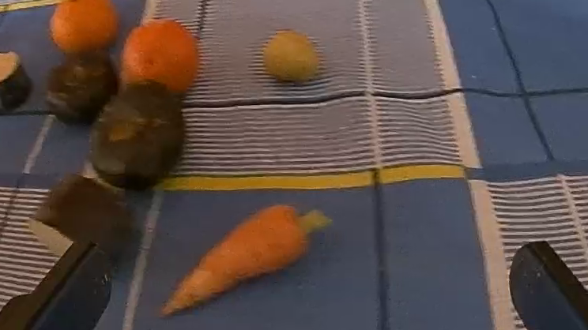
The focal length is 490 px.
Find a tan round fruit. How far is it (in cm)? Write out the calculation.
Location: (291, 59)
Edges: (263, 56), (318, 56)
Apparent size = 318 - 263 = 55 px
Actual size ≈ 2.6 cm
Depth = focal length · actual size / apparent size = 490 · 2.6 / 55 = 23.2 cm
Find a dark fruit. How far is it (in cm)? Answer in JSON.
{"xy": [137, 134], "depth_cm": 18.9}
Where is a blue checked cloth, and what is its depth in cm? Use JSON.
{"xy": [586, 56], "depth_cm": 22.9}
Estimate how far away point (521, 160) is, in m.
0.190
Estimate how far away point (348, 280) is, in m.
0.163
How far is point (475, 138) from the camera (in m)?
0.200
